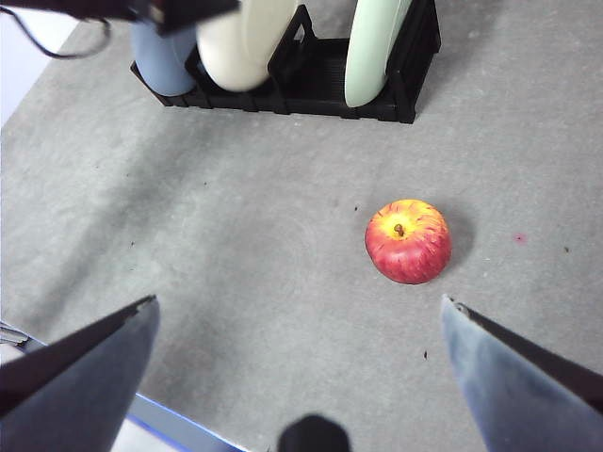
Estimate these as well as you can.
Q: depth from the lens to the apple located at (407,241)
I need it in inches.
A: Somewhere near 13.8 inches.
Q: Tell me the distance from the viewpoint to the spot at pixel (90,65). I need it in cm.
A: 81.7 centimetres from the camera.
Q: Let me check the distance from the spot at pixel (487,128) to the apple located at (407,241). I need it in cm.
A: Roughly 17.8 centimetres.
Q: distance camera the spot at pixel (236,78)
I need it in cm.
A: Somewhere near 46.8 centimetres.
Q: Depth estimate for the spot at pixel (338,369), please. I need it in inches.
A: 15.3 inches or so.
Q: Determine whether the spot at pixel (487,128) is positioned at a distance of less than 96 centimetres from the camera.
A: Yes.
